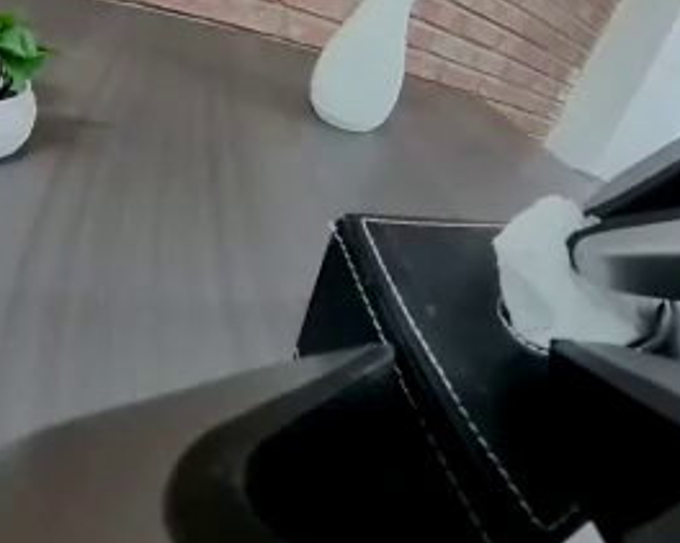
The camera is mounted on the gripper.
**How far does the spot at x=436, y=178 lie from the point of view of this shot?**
~41.5 cm

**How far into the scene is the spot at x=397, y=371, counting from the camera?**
~11.1 cm

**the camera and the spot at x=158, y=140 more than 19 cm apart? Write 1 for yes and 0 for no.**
1

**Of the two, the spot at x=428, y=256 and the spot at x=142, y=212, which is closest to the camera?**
The spot at x=428, y=256

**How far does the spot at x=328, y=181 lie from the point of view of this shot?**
~34.4 cm

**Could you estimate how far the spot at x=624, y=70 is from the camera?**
~74.3 cm

